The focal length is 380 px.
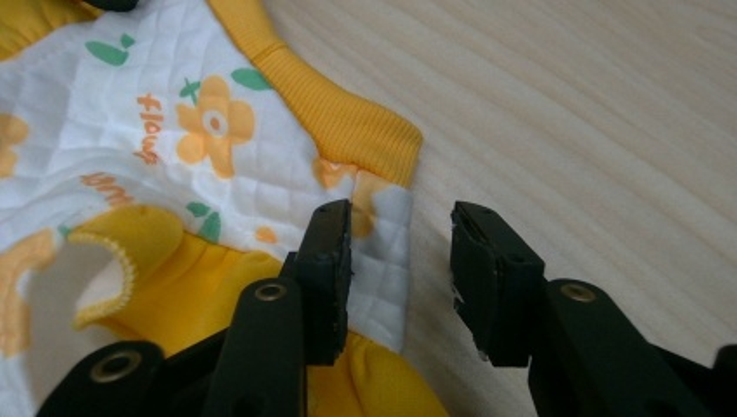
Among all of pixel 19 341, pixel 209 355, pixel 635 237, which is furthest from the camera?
pixel 635 237

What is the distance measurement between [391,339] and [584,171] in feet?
0.281

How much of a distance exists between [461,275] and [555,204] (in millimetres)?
54

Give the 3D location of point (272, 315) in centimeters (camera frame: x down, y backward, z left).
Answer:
(1.7, -6.0, 1.5)

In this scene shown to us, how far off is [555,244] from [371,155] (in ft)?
0.219

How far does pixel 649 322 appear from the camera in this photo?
11.0 centimetres

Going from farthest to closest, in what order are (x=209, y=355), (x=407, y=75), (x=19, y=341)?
1. (x=407, y=75)
2. (x=19, y=341)
3. (x=209, y=355)

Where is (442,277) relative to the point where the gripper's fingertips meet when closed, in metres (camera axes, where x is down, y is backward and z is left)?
(0.014, -0.002, -0.014)

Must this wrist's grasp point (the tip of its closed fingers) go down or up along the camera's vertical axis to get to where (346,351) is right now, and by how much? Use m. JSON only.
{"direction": "down", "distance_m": 0.027}

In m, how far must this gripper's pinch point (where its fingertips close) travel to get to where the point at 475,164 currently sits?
0.037

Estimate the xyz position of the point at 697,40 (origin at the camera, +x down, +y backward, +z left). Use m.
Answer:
(-0.064, -0.143, -0.126)

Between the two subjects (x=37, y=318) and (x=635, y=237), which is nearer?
(x=37, y=318)

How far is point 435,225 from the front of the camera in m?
0.120

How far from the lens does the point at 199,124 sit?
10.3cm

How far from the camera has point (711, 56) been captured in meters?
0.141

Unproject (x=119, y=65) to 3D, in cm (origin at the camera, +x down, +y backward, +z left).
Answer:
(-4.5, -11.7, 7.8)

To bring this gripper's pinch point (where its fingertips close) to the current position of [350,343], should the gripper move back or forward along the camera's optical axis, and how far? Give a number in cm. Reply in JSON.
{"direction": "back", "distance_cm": 2.3}

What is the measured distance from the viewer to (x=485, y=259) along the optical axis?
0.248ft

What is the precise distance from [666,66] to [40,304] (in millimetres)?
209

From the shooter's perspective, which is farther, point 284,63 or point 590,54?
point 590,54

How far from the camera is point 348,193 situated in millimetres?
94

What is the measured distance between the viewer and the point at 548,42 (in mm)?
143

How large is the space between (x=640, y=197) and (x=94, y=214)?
0.512 ft

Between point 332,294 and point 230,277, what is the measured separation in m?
0.034

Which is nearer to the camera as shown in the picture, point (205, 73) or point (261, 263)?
point (261, 263)

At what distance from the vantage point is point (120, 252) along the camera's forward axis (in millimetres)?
82

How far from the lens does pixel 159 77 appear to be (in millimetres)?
114
